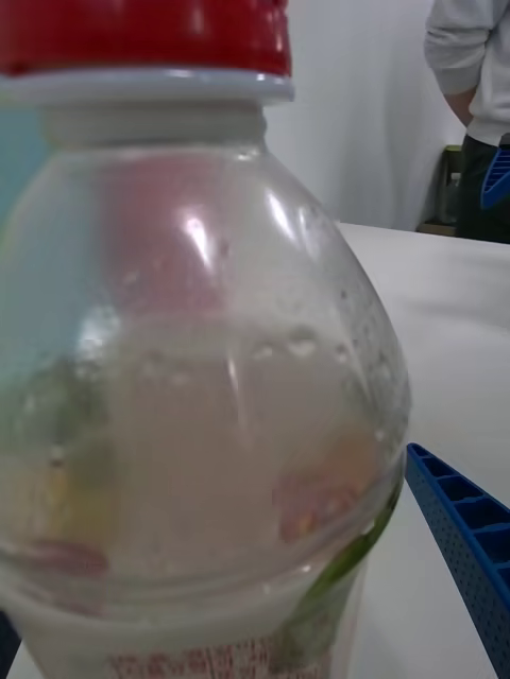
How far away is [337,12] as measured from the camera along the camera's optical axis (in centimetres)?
75.9

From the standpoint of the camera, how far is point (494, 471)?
0.244m

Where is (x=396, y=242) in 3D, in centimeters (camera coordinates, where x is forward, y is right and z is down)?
(71.2, 24.6, -17.1)

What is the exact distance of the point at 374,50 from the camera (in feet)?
2.900

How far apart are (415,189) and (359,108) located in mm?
459

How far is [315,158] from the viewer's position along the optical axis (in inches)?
33.25

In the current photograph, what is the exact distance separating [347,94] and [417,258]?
0.456m

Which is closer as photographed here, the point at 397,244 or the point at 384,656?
the point at 384,656

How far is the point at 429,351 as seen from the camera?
37.7 centimetres

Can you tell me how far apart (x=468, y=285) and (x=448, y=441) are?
1.061 ft

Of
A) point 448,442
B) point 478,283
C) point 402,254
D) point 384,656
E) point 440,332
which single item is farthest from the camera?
point 402,254

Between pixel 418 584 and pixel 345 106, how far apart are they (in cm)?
92.0

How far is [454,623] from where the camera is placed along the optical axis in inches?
6.66

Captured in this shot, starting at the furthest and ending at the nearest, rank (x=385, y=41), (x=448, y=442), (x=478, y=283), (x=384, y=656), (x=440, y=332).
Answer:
(x=385, y=41)
(x=478, y=283)
(x=440, y=332)
(x=448, y=442)
(x=384, y=656)

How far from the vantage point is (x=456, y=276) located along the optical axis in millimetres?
553

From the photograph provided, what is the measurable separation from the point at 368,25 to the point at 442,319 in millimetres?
741

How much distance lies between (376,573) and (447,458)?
0.317 feet

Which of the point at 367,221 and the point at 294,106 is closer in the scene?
the point at 294,106

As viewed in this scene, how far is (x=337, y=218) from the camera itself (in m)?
0.980

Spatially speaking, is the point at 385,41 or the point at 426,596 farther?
the point at 385,41

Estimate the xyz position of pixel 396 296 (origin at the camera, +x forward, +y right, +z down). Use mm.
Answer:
(497, 171, -55)

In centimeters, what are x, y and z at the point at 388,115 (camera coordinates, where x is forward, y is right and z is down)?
(101.3, 33.1, -55.7)

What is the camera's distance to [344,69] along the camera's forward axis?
32.64 inches
